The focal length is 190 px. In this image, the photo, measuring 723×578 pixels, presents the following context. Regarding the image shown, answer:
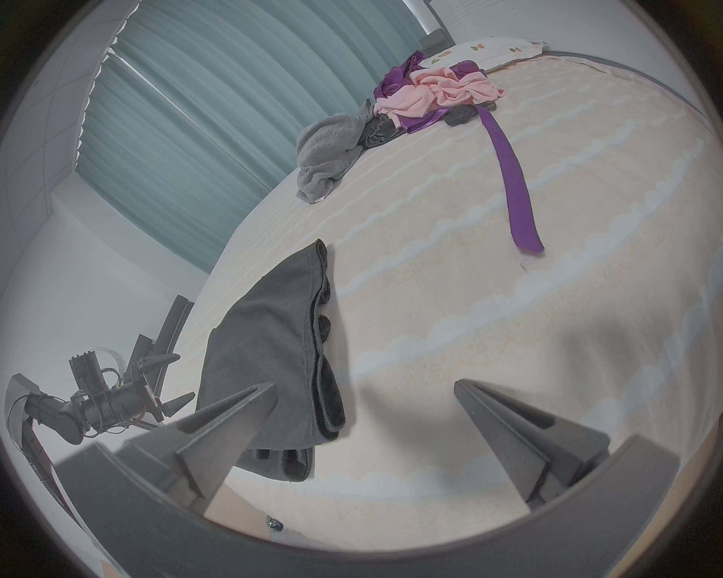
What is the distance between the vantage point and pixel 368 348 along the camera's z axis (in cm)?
13.3

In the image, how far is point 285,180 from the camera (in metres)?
1.030

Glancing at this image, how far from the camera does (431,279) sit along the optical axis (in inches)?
5.14

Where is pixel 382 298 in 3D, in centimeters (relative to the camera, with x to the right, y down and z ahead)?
(1.6, 0.6, 14.9)

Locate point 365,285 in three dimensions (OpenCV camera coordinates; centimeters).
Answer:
(0.4, -0.4, 16.7)

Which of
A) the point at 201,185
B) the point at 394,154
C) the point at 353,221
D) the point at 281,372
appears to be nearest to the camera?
the point at 281,372

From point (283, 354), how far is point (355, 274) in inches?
3.87

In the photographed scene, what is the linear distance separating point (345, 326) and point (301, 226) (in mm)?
264

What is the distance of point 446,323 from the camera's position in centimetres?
10.9

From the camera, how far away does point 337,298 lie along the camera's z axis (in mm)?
180

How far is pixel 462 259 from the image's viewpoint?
0.123 metres

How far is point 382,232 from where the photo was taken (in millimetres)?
191

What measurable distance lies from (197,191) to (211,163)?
1.202ft

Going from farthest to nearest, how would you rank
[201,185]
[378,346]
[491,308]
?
[201,185] > [378,346] > [491,308]

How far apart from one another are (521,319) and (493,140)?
0.682 feet

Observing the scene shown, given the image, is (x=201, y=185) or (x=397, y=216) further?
(x=201, y=185)

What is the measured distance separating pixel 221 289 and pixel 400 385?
635mm

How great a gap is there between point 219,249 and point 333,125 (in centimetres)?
230.2

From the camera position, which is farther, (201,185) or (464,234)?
(201,185)

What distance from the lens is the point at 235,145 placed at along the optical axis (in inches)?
45.22

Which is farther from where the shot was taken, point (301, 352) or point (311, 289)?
point (311, 289)

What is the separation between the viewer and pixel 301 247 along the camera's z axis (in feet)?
0.974

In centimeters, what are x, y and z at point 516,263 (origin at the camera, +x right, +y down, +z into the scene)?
(9.3, -1.6, 9.8)
